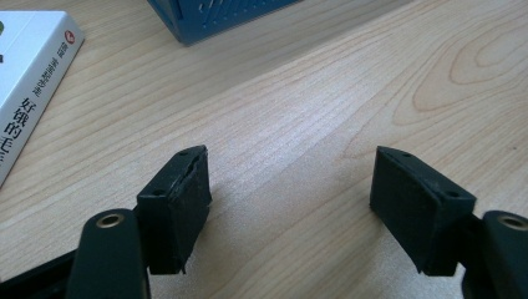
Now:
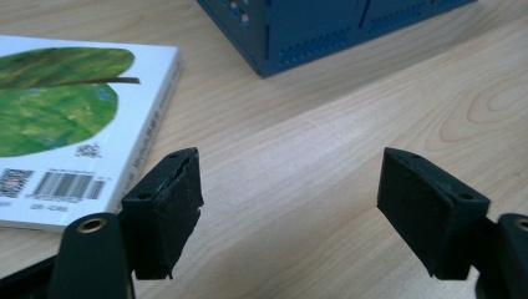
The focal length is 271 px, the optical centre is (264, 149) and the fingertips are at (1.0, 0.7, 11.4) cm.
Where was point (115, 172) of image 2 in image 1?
out of view
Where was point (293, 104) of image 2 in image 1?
[221, 76]
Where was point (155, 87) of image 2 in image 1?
[25, 66]
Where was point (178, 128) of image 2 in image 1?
[66, 120]
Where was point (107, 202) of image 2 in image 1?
out of view
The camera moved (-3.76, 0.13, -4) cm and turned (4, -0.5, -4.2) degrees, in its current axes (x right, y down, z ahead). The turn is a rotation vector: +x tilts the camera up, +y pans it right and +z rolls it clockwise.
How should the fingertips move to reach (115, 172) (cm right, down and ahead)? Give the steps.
In image 1: out of view, so can't triangulate
Estimated depth ≈ 13.1 cm
Right of the camera = (x - centre x) × depth / focal length = (115 - 264) × 13.1 / 271 = -7.2 cm
Down from the camera = (y - centre y) × depth / focal length = (172 - 149) × 13.1 / 271 = 1.1 cm
Offset = (right, down, depth) - fingertips = (-7.2, 1.1, 13.1) - (1.0, 0.7, 11.4) = (-8.2, 0.4, 1.7) cm
Between the fingers? no
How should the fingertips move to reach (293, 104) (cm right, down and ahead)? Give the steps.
In image 1: (221, 76)
Lens distortion: small
Corrected for the turn = (221, 76) rotated by (-4, 0.5, 4.2) degrees = (229, 93)
Disparity in x = 229 - 293 = -64 px
Pixels from centre = 229 - 264 = -35 px
Depth = (focal length × move right - pixels from centre × move ahead) / disparity = (271 × (-3.76) - (-35) × (-4)) / (-64) = (-1018.96 - 140) / (-64) = -1158.96 / (-64) = 18.1 cm
Right of the camera = (x - centre x) × depth / focal length = (293 - 264) × 18.1 / 271 = 1.9 cm
Down from the camera = (y - centre y) × depth / focal length = (104 - 149) × 18.1 / 271 = -3.0 cm
Offset = (right, down, depth) - fingertips = (1.9, -3.0, 18.1) - (1.0, 0.7, 11.4) = (0.9, -3.7, 6.7) cm
Between the fingers? no
